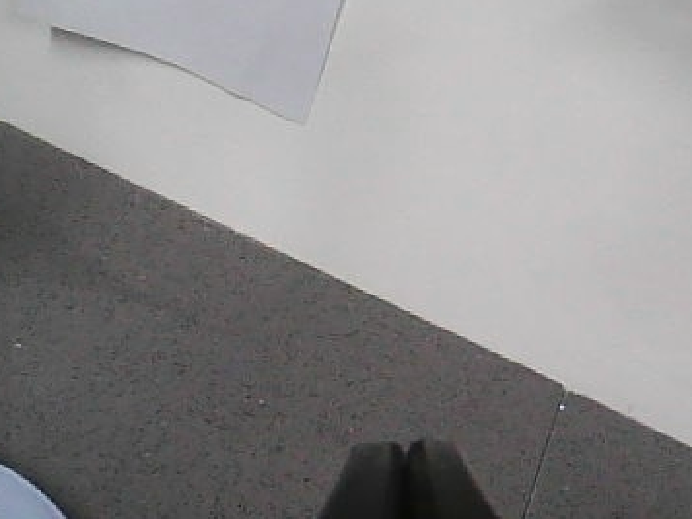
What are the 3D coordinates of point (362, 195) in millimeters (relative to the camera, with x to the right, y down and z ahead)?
(12, -45, 686)

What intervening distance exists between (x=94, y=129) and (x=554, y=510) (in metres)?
0.437

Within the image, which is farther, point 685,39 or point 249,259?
point 249,259

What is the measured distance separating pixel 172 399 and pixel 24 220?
192mm

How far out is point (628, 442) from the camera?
66.0 centimetres

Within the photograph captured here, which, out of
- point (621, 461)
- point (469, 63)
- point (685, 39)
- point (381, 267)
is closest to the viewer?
point (685, 39)

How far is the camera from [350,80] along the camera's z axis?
64.2 centimetres

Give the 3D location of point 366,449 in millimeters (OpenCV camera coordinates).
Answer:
(2, 22, 112)

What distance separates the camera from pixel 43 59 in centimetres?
72.8

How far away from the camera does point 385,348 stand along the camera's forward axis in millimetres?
677

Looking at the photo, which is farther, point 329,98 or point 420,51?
point 329,98

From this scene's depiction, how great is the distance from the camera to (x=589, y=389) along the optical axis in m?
0.692

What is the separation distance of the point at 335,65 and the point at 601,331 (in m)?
0.260

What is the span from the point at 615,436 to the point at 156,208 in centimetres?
37.7

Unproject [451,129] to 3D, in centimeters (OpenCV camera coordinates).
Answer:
(7.0, -8.6, 63.3)

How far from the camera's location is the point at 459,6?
0.587m

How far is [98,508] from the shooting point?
52.8 cm

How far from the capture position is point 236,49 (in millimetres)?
658

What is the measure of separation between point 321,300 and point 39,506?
0.868 feet

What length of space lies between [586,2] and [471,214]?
0.546 ft

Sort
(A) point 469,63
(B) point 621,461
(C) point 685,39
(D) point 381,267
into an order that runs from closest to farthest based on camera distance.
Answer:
(C) point 685,39 < (A) point 469,63 < (B) point 621,461 < (D) point 381,267

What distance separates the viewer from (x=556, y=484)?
616 millimetres

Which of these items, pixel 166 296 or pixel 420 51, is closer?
pixel 420 51
